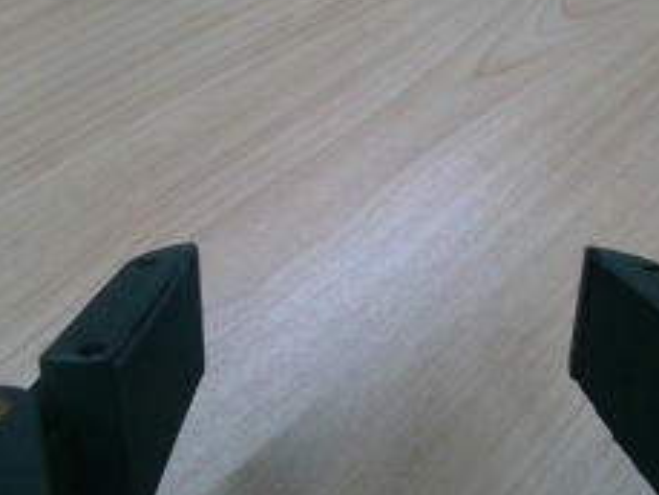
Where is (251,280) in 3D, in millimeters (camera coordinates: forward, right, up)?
(143, -18, -8)

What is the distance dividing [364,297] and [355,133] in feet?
0.175

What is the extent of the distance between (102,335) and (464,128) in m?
0.128

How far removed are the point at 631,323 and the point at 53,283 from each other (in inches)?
4.69

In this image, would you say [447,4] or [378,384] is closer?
[378,384]

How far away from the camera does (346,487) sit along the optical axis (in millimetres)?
116

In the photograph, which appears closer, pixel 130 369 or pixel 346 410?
pixel 130 369

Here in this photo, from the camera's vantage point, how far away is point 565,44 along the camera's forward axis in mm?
197

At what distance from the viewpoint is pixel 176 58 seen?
19.3cm

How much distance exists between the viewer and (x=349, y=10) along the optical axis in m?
0.208

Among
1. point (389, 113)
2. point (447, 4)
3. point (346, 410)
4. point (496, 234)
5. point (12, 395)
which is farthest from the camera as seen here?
point (447, 4)

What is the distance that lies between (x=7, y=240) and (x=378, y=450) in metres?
0.100

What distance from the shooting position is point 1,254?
5.78 inches

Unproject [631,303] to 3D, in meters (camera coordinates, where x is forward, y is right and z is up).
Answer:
(0.084, 0.041, -0.008)

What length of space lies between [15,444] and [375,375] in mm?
80

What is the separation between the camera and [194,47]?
19.6 cm

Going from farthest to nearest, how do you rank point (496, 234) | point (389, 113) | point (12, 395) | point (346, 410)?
point (389, 113) > point (496, 234) > point (346, 410) > point (12, 395)

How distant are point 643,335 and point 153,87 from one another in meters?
0.151

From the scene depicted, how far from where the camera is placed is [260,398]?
0.126 m

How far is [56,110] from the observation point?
0.178 metres

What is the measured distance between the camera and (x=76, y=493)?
0.070 m

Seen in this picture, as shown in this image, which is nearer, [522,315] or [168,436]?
[168,436]

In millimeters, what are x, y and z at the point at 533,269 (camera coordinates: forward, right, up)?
(145, 48, -5)
